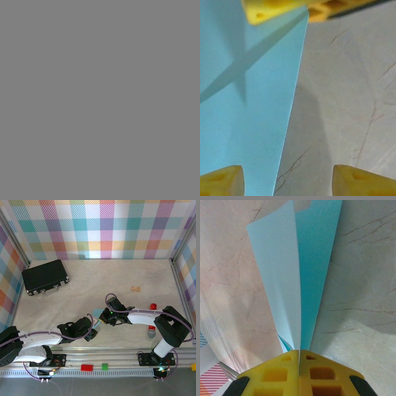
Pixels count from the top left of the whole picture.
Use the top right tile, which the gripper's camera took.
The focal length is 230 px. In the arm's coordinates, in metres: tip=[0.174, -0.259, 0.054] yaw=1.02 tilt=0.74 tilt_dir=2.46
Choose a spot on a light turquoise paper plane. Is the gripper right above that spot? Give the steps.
Light turquoise paper plane: at (236, 101)
Going straight down, the gripper lands at: (280, 172)
Gap right in the picture ≈ -0.025 m
Gap up in the picture ≈ 0.039 m
Picture right, in the arm's axes = (cos(yaw), sin(yaw)) = (cos(1.02), sin(1.02)) = (0.523, 0.852)
Picture up, in the arm's axes = (-sin(yaw), cos(yaw)) = (-0.852, 0.523)
Move = gap right * picture right + gap up * picture up = -0.025 * (0.523, 0.852) + 0.039 * (-0.852, 0.523) = (-0.046, -0.001) m
Goal = tip + move = (0.174, -0.259) + (-0.046, -0.001) = (0.128, -0.260) m
Distance to move = sqrt((-0.046)^2 + (-0.001)^2) = 0.046 m
Lined up (within 0.02 m)? 0.046 >= 0.02, so no
